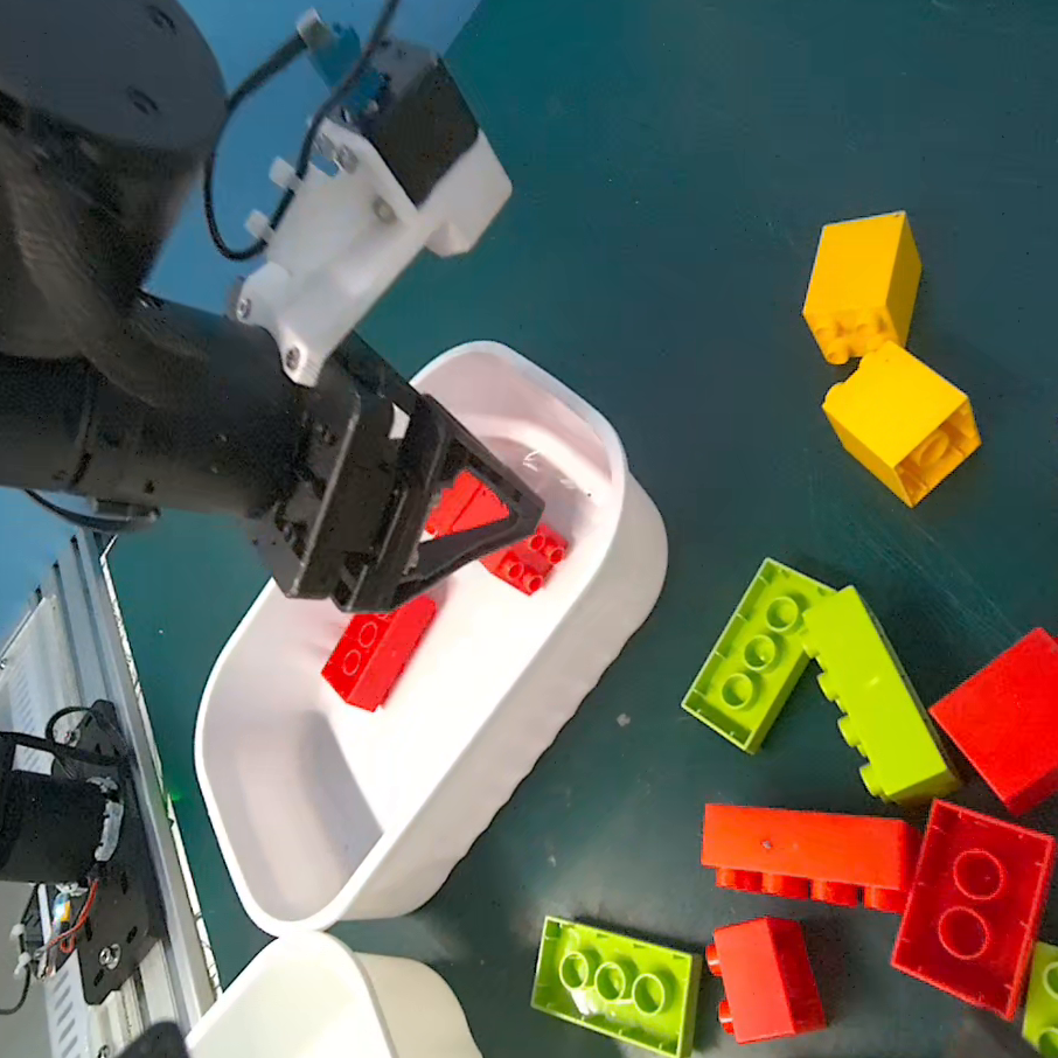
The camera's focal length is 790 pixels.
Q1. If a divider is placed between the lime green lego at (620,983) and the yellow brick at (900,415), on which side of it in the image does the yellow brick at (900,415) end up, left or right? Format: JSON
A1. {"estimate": "right"}

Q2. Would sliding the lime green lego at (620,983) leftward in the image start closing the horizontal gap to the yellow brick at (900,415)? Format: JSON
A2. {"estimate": "no"}

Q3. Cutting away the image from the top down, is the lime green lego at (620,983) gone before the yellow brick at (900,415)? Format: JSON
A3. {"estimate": "no"}

